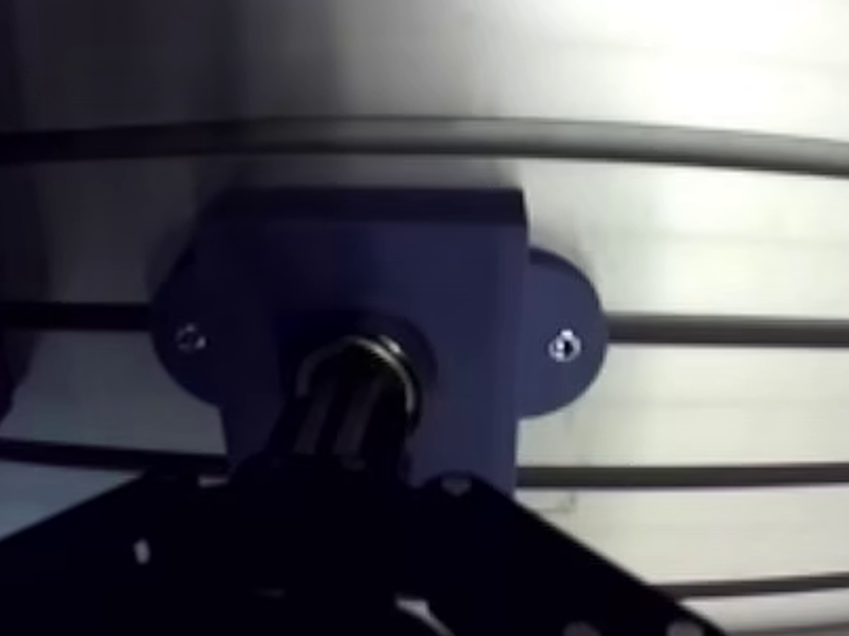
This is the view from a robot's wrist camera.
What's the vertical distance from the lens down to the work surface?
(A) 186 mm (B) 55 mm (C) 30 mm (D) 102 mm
A
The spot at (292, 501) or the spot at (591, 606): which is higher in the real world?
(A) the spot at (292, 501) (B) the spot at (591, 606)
B
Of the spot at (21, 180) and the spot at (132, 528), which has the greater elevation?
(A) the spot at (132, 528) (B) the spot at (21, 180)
A
